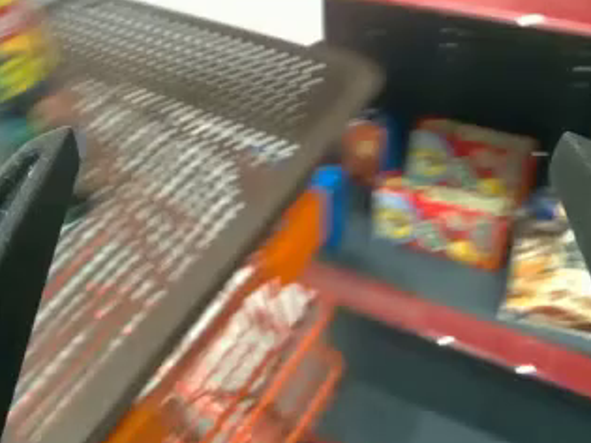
1. Tell me which of the surface at <299, 53> and the surface at <575, 158> sits nearer to the lens.
That's the surface at <575, 158>.
2. Tell me which of the surface at <565, 2> and the surface at <451, 130> sits nearer to the lens.
That's the surface at <565, 2>.
3. Tell me which of the surface at <466, 169> and the surface at <274, 136> sits nearer to the lens.
That's the surface at <274, 136>.
4. Find the distance between the surface at <505, 216> and the camera. (Unit: cm)
I'd say 62.4 centimeters.
